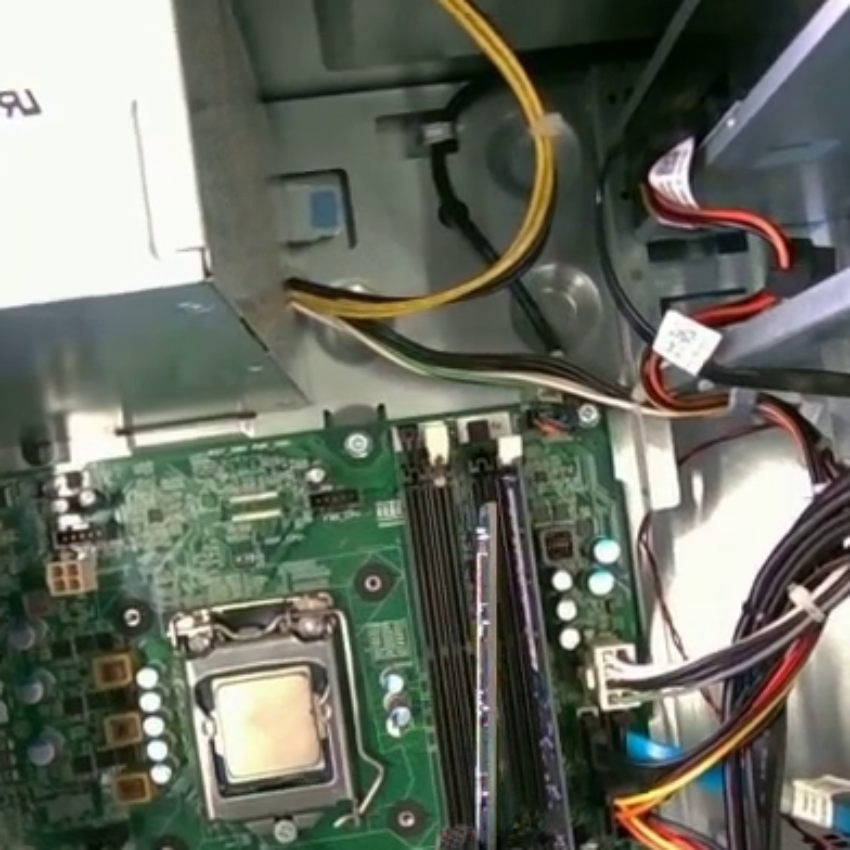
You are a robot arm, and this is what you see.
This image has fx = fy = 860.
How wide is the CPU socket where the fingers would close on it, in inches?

About 2 inches

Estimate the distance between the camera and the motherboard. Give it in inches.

About 10 inches

